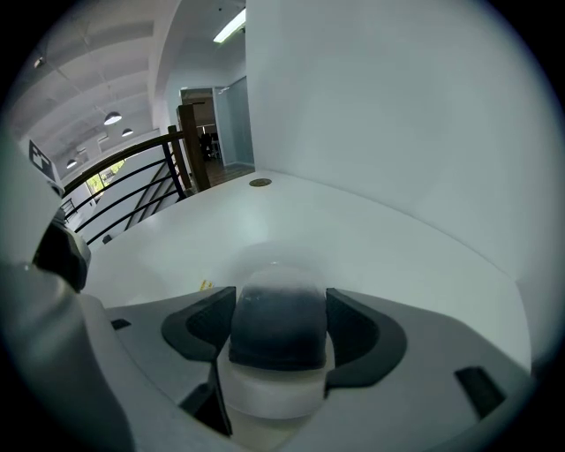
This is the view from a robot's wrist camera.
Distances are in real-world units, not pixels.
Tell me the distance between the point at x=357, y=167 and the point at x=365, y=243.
18.1 cm
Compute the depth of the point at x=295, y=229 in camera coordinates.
22.0 cm
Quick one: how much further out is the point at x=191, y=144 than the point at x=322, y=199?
85.2 cm
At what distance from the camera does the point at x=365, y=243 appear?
18.5 cm
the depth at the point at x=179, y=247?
19.9 cm
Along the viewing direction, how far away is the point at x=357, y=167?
26.3 cm
